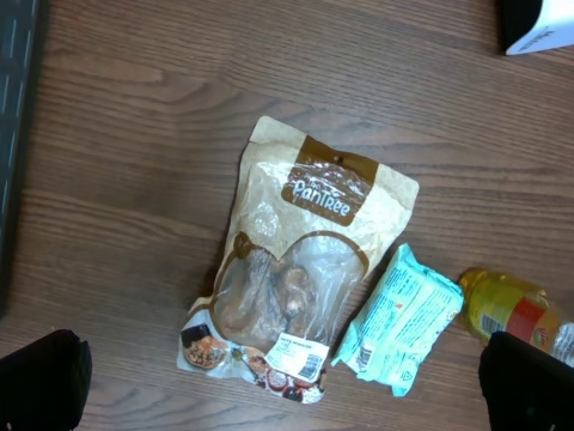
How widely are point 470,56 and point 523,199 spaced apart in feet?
0.464

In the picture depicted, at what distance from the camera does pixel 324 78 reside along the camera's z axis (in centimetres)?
34.4

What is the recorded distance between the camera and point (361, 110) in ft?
1.147

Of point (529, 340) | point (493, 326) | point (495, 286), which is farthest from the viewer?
point (495, 286)

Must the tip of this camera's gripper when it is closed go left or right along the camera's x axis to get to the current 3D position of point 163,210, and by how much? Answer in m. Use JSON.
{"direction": "left", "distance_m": 0.105}

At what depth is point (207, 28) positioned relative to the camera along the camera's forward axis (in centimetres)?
32.9

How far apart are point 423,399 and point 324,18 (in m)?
0.370

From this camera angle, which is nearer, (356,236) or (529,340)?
(529,340)

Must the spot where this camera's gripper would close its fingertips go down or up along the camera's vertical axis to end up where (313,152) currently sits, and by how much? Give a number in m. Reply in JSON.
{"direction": "up", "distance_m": 0.088}

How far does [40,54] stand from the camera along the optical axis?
0.315 m

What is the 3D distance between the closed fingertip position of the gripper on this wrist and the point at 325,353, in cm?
25.7

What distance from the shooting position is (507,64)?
35.9 centimetres

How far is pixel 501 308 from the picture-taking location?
12.19 inches

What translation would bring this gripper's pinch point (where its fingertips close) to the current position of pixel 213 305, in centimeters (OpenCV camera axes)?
(-5.7, 4.1, 22.6)

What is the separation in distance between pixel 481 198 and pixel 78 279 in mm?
376

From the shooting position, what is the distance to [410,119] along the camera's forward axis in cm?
35.5

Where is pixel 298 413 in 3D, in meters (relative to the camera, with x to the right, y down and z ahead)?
(0.011, 0.191, 0.373)

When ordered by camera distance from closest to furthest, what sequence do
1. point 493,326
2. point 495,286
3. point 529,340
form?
point 529,340, point 493,326, point 495,286

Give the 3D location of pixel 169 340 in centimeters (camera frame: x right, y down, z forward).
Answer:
(-10.9, 11.5, 35.2)

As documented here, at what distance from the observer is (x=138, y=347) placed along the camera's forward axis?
350mm

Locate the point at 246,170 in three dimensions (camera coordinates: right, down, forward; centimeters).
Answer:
(-3.4, -3.8, 32.9)

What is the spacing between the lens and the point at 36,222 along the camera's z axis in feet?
1.078

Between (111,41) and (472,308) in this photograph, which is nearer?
(111,41)

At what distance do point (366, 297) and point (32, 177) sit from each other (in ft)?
1.037

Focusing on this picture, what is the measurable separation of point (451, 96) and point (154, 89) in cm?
26.4

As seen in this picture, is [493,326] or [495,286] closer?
[493,326]

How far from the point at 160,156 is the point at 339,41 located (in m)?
0.185
